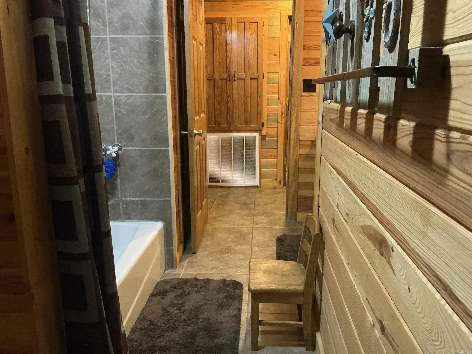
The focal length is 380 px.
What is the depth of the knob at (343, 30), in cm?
102.9
